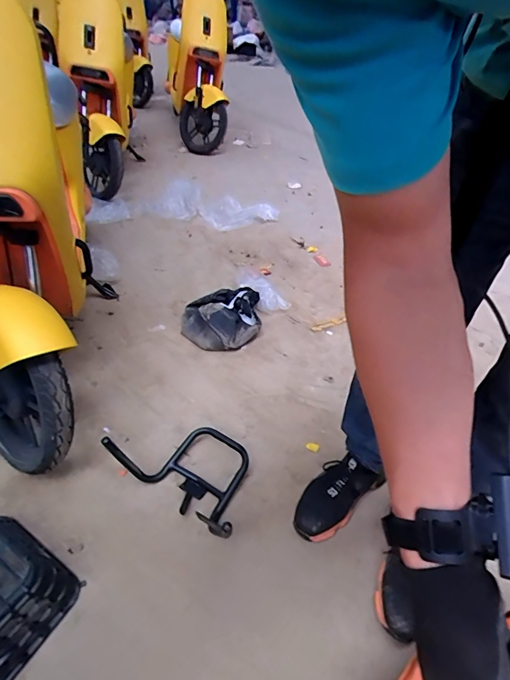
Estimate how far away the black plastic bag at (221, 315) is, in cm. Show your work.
Edges: (181, 319), (260, 320)
Real size ≈ 26.9 cm
Size in pixels = √((260 − 181)² + (320 − 319)²) = 79 px
Focal length ≈ 390 px
Distance = focal length × real size ÷ size in pixels = 390 × 26.9 ÷ 79 = 132.8 cm
